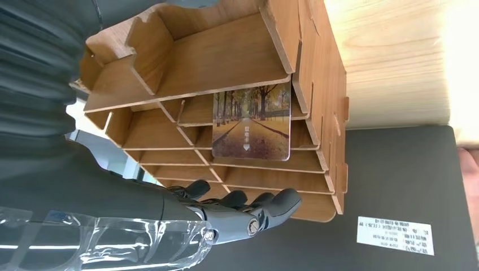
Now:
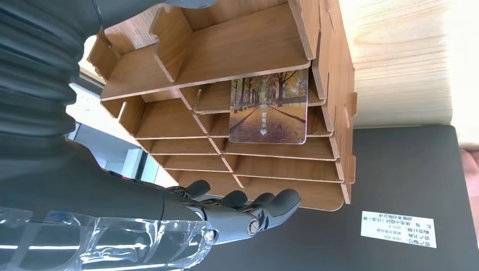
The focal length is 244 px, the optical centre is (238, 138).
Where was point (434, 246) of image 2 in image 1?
[432, 253]
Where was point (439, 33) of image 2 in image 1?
[433, 34]
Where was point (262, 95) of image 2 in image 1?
[244, 108]
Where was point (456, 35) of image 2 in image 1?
[450, 36]
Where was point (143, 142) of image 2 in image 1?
[132, 152]
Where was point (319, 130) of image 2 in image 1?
[306, 142]
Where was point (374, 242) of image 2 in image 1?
[370, 249]
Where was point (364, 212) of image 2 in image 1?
[360, 217]
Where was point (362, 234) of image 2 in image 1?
[358, 241]
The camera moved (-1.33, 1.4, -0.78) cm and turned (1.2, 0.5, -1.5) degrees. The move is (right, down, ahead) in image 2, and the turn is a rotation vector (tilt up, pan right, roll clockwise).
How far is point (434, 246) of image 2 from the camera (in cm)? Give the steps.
Same point in image 1: (432, 253)
Lens distortion: small
With the camera's turn undone = (432, 253) rotated by (-1.2, -0.5, 1.5) degrees = (427, 264)
Parallax in y = 264 - 246 = 18 px
Pixels from centre = 264 - 138 = 126 px
Depth = (focal length * move down - pixels from centre * move ahead) / parallax = (244 * 1.4 - 126 * (-0.78)) / 18 = (341.6 - (-98.28)) / 18 = 439.88 / 18 = 24.4 cm
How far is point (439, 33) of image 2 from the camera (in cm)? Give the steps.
Same point in image 1: (433, 34)
Lens distortion: small
With the camera's turn undone = (433, 34) rotated by (-1.2, -0.5, 1.5) degrees = (430, 46)
Parallax in y = 46 - 33 = 13 px
Pixels from centre = 46 - 138 = -92 px
Depth = (focal length * move down - pixels from centre * move ahead) / parallax = (244 * 1.4 - (-92) * (-0.78)) / 13 = (341.6 - 71.76) / 13 = 269.84 / 13 = 20.8 cm
